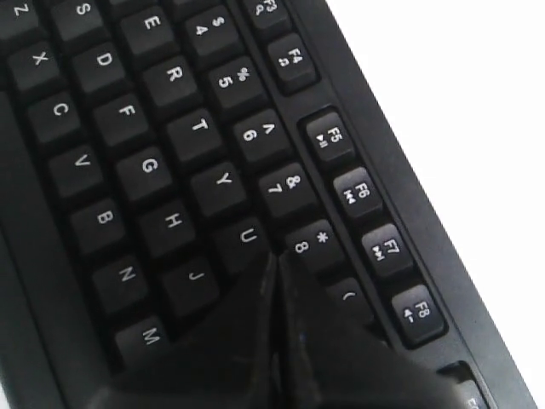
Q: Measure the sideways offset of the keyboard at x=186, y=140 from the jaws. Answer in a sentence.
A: To line the gripper up with the keyboard at x=186, y=140, it needs to move 28 mm to the left.
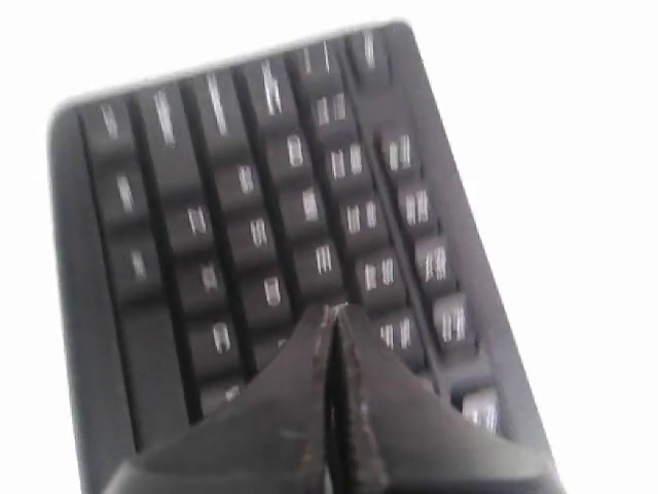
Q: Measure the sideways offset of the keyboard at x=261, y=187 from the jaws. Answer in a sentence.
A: To line the gripper up with the keyboard at x=261, y=187, it needs to move 24 mm to the left.
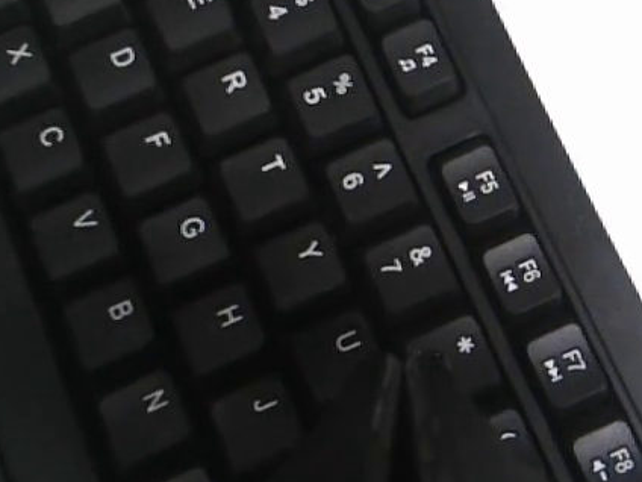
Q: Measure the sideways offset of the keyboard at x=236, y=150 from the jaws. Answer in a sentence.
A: To line the gripper up with the keyboard at x=236, y=150, it needs to move 32 mm to the left.
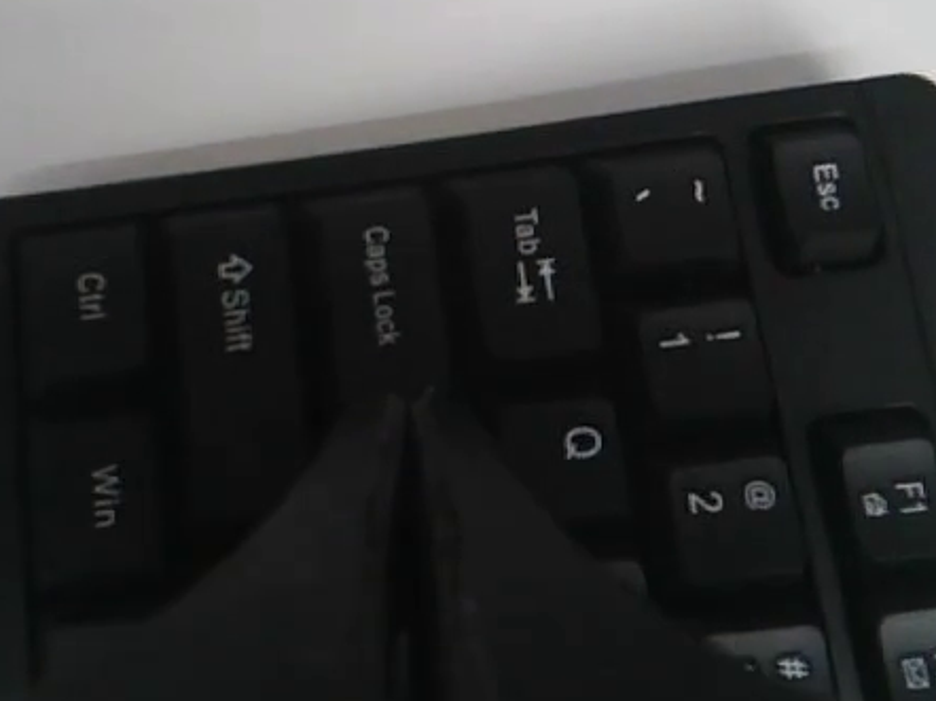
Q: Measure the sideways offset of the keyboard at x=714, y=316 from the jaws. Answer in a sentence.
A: To line the gripper up with the keyboard at x=714, y=316, it needs to move 39 mm to the right.
